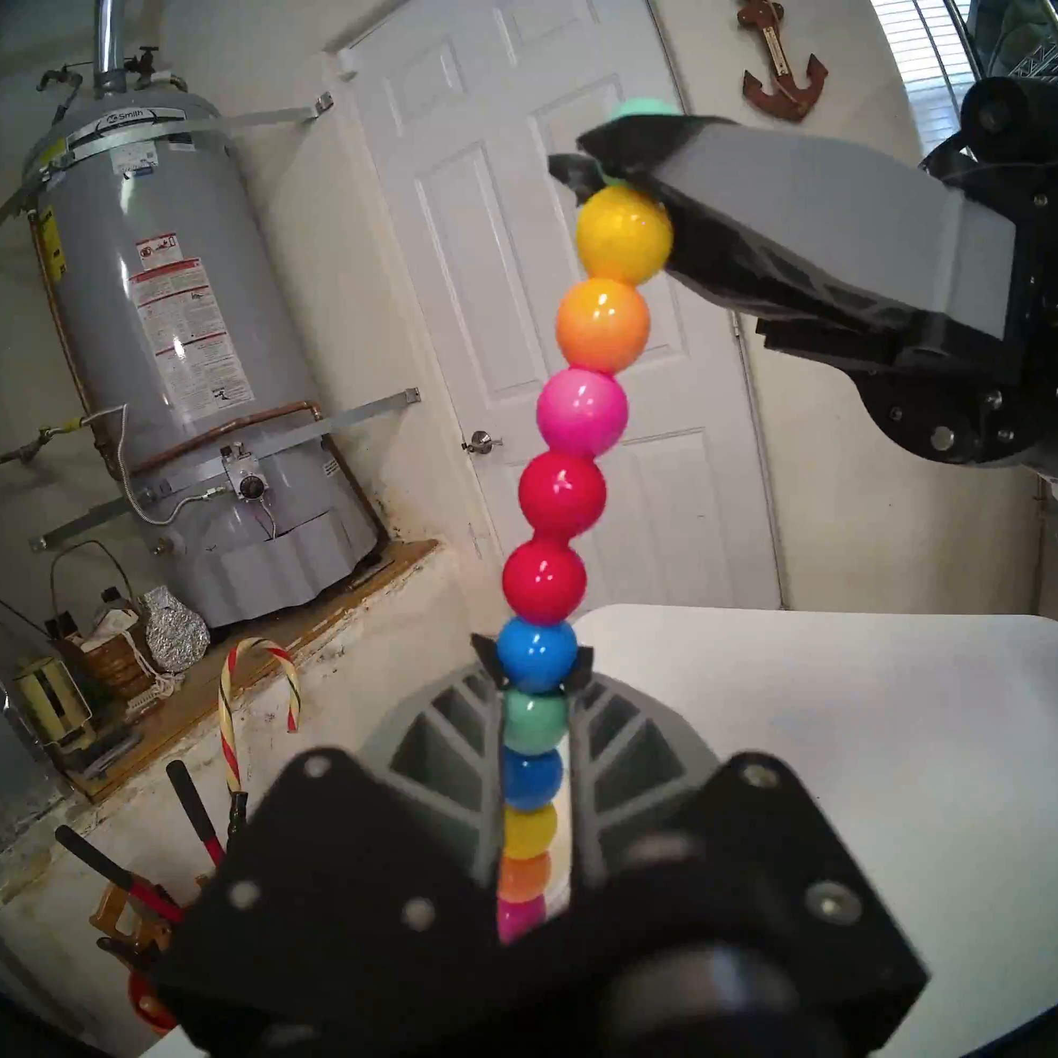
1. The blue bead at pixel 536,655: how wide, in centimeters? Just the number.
1.8
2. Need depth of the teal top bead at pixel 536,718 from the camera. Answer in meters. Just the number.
0.118
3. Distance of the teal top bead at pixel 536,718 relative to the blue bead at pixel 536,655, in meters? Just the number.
0.015
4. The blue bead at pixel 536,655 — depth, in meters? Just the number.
0.116
